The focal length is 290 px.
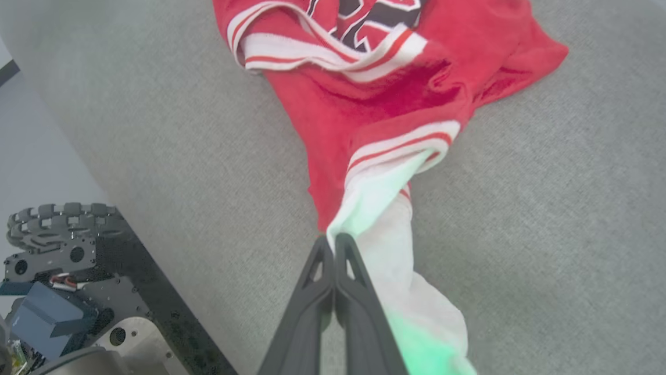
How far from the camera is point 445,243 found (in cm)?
19.7

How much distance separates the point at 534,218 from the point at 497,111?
0.081 metres

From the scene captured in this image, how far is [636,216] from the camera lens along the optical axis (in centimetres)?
18.9

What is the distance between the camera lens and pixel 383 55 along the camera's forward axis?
0.171 meters

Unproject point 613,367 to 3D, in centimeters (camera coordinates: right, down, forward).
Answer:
(18.0, 11.5, 17.1)

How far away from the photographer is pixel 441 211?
202 mm

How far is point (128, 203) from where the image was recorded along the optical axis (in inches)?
9.69

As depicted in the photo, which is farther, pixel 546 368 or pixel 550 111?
pixel 550 111

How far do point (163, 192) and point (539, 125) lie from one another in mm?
303

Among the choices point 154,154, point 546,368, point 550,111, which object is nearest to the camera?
point 546,368

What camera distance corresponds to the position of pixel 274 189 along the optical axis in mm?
222

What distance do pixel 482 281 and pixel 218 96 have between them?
25.2 cm

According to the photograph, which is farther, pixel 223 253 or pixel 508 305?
pixel 223 253

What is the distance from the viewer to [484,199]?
20.0cm

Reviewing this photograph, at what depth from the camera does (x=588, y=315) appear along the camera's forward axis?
0.585 ft

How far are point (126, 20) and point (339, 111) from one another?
0.265m

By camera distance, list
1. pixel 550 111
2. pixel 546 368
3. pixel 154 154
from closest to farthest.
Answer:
pixel 546 368 < pixel 550 111 < pixel 154 154

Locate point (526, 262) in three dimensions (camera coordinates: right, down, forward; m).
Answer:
(0.130, 0.050, 0.189)

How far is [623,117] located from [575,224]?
99mm

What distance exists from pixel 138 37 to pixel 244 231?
23.0cm

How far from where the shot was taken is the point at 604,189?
194mm

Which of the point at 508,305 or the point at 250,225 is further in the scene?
the point at 250,225

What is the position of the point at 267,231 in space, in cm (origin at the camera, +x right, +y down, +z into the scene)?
(-5.1, 3.4, 21.8)
